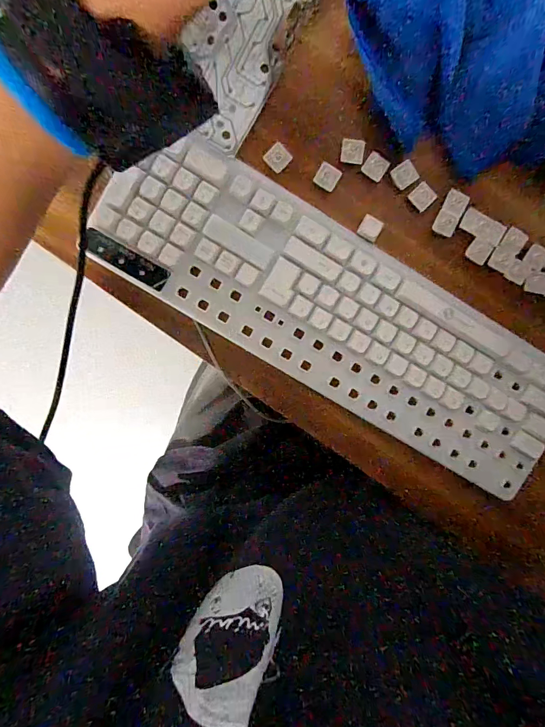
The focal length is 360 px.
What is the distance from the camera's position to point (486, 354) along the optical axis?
0.996ft

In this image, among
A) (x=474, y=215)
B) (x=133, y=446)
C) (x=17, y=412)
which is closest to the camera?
(x=17, y=412)

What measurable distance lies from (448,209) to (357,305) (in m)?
0.108

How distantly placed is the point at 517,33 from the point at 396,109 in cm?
8.5

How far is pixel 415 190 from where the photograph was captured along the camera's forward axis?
296 millimetres

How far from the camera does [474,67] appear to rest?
0.265 meters

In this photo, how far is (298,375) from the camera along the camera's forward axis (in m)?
0.304

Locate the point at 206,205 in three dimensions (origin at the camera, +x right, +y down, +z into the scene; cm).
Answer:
(-5.2, -12.6, 28.6)

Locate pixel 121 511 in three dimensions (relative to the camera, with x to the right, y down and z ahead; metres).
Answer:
(-0.185, 0.182, 0.441)

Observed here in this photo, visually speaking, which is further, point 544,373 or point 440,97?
point 544,373

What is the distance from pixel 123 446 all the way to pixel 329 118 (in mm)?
415

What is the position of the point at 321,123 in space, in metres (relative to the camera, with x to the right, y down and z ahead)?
(0.039, -0.193, 0.288)

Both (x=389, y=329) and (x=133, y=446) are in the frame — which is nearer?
(x=389, y=329)

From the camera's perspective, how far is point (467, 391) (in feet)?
1.006

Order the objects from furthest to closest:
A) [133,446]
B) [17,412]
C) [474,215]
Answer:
[133,446]
[474,215]
[17,412]

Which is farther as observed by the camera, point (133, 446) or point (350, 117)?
point (133, 446)

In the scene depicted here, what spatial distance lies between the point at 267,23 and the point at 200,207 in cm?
14.7

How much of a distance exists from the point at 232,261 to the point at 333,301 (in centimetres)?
8.9

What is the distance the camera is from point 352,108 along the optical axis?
0.286m

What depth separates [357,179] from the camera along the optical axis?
0.970 feet

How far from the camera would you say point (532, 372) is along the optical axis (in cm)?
30.7

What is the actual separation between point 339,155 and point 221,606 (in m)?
0.330

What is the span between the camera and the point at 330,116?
28.8 cm
